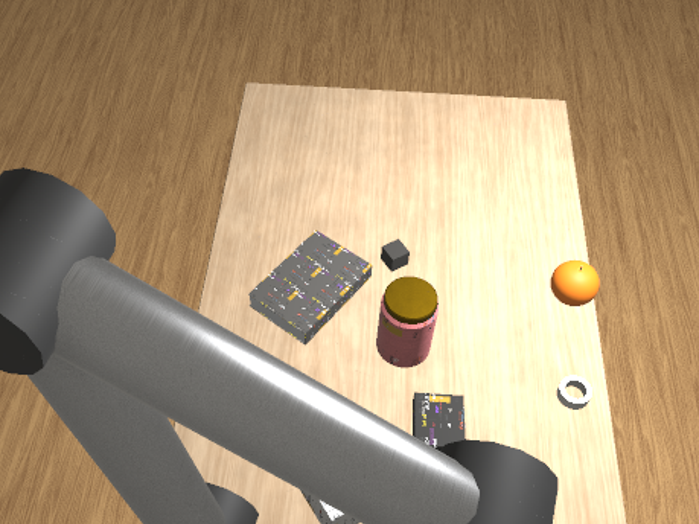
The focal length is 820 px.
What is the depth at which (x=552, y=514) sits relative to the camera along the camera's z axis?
68.3 cm

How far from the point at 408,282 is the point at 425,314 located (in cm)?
6.1

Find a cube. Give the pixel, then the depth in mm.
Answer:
[395, 255], 1397 mm

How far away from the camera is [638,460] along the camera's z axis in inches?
76.74

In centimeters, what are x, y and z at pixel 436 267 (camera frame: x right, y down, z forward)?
(14.8, 0.9, 142.8)

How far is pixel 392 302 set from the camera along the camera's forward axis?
1.212m

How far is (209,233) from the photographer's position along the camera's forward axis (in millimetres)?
2315

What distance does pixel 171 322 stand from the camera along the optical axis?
597 millimetres

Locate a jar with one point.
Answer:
(407, 322)

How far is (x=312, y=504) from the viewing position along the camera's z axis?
3.719ft

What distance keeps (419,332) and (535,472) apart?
0.547 m

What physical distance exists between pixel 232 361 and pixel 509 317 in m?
0.839

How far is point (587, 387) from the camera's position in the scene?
1274mm

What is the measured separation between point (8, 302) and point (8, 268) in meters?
0.025

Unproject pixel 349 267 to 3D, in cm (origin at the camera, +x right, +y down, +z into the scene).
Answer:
(-0.1, 0.9, 137.8)

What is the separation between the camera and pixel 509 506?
0.654m

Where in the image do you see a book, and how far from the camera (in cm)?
(309, 287), 135.0 cm
